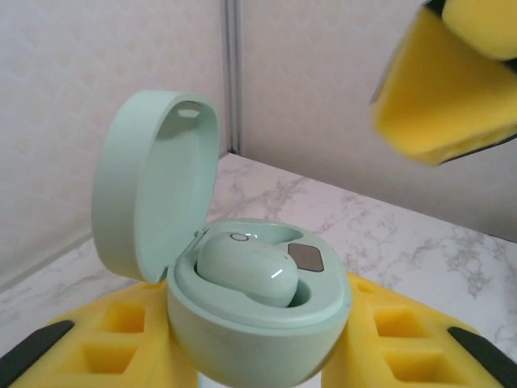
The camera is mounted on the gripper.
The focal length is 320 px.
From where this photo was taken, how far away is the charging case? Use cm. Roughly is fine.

7 cm.

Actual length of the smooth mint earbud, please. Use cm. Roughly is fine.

2 cm.

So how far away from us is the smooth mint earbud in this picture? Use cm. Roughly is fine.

6 cm.

